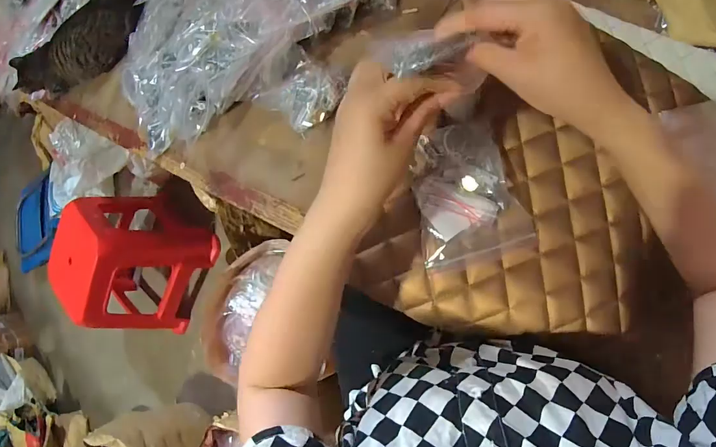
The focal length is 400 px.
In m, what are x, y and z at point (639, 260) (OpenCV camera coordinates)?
(0.296, 0.034, 0.348)

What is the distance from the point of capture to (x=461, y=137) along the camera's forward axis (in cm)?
40.3

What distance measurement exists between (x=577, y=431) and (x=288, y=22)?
51.2 cm

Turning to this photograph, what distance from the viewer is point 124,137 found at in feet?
2.097

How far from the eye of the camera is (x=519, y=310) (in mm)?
381

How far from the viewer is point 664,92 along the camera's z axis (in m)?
0.349

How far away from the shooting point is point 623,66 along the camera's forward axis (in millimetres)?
361

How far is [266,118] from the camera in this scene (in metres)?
0.524

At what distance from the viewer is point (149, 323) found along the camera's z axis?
1.258 metres

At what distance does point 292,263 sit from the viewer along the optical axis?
30.5cm

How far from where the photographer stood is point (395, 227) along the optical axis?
1.432 ft

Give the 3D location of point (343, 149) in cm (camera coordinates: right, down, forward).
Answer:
(-1.1, -5.2, 28.1)

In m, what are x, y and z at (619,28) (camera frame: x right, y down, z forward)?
(0.304, -0.263, 0.381)
